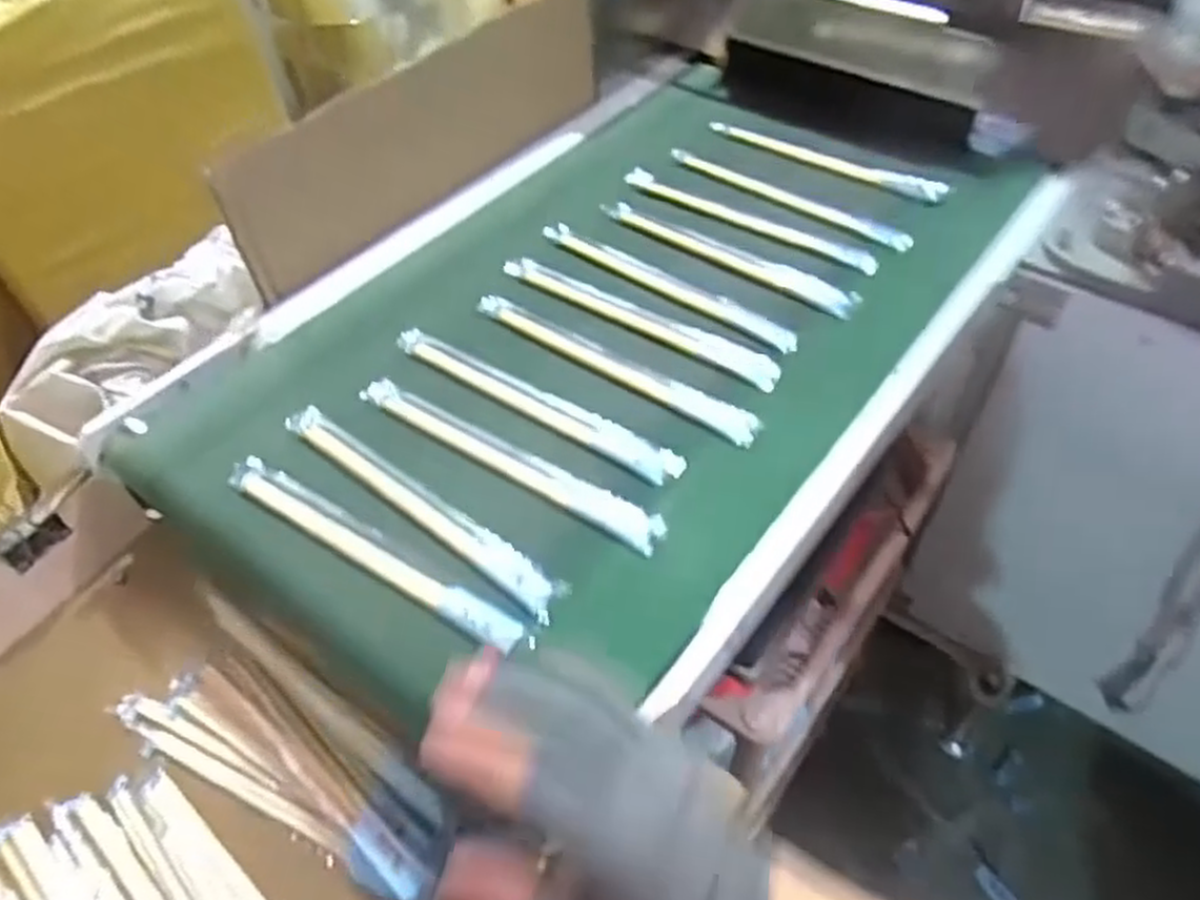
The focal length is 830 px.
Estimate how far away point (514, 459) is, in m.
0.52
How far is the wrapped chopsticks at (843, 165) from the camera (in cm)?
74.8
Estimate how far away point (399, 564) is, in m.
0.47
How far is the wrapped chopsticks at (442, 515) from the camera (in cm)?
50.0
